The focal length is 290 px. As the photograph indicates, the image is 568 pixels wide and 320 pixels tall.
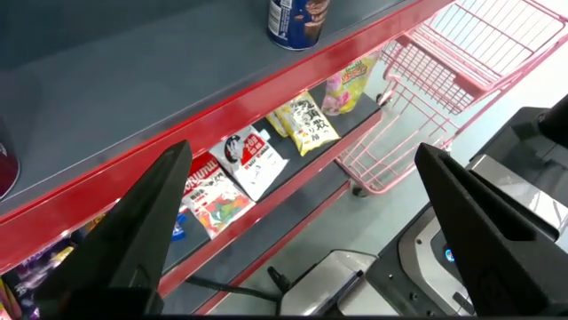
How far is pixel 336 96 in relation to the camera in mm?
789

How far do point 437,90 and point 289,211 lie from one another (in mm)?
646

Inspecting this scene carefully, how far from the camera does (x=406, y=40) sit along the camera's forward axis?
759 mm

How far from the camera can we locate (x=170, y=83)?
0.29 meters

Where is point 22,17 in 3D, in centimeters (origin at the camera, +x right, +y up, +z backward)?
(-27.9, 16.1, -31.1)

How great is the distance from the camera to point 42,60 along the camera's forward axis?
0.28m

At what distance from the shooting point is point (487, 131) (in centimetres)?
177.7

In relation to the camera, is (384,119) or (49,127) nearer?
(49,127)

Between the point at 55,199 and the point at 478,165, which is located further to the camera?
the point at 478,165

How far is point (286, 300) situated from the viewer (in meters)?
0.87

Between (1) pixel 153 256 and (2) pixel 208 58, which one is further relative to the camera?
(2) pixel 208 58

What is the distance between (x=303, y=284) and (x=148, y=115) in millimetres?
781

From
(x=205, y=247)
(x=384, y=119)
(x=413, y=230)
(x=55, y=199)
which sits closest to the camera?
(x=55, y=199)

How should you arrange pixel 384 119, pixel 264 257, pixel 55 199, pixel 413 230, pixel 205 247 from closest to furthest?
1. pixel 55 199
2. pixel 413 230
3. pixel 205 247
4. pixel 264 257
5. pixel 384 119

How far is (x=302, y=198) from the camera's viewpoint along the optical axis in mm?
1158

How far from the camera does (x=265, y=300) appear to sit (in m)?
1.06

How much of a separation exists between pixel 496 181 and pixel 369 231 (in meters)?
0.91

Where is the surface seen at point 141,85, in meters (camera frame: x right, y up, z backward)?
(-0.137, 0.079, -0.282)

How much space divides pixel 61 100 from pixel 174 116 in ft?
0.34

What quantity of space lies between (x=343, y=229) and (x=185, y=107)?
1.11 meters

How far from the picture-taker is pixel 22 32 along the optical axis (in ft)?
0.98

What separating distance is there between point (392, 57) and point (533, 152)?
451 millimetres

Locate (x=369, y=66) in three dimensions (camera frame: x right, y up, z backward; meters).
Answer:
(0.236, 0.270, -0.781)
